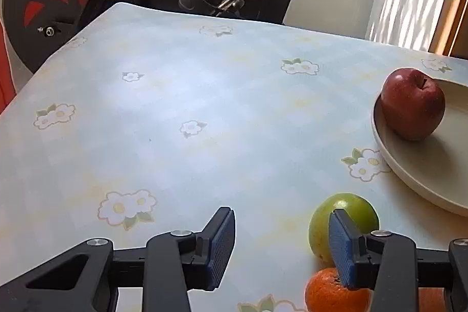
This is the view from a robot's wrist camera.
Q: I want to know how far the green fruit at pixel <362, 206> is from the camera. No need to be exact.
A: 24 cm.
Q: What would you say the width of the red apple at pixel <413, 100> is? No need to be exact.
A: 6 cm.
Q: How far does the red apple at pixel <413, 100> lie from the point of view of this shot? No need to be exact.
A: 32 cm.
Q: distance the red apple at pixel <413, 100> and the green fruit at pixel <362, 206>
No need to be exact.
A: 13 cm.
